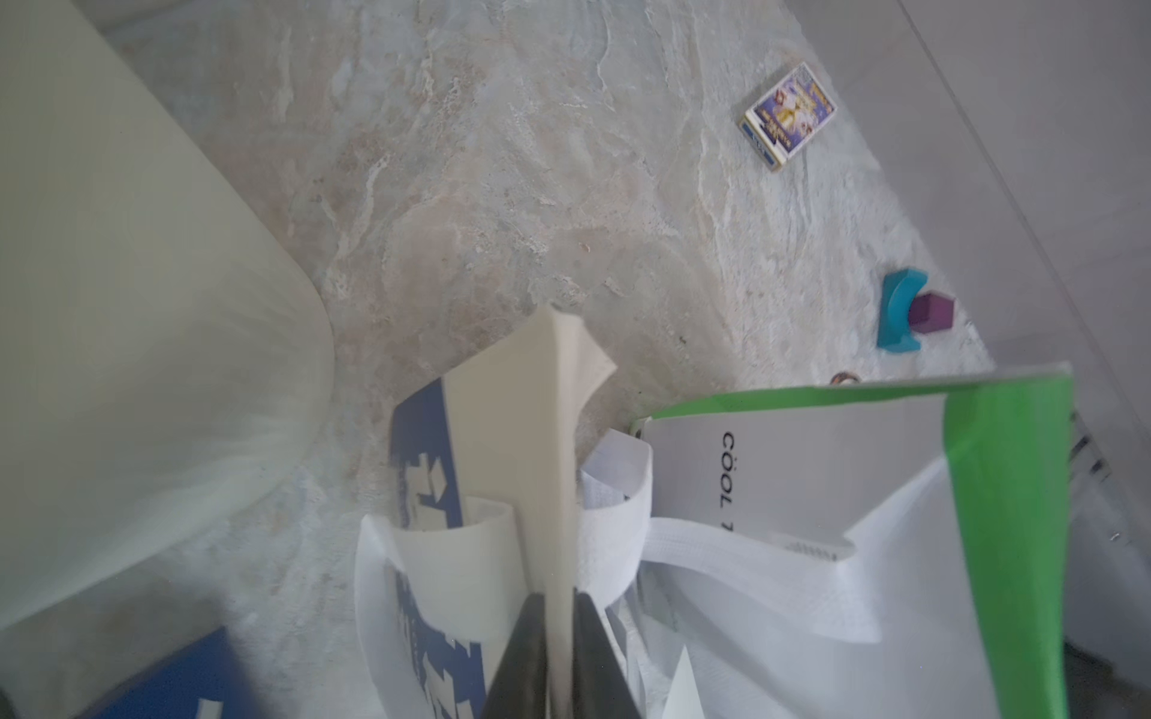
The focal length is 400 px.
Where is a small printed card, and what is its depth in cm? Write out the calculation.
Pixel: (793, 111)
Opposite edges: (767, 92), (808, 138)
Size in pixels = sqrt((808 - 767)^2 + (138 - 92)^2) = 62 px
True size ≈ 5.9 cm
Depth = focal length * true size / size in pixels = 400 * 5.9 / 62 = 38.1 cm
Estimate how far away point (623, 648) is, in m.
0.293
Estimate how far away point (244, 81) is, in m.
0.309
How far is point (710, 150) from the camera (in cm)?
39.1
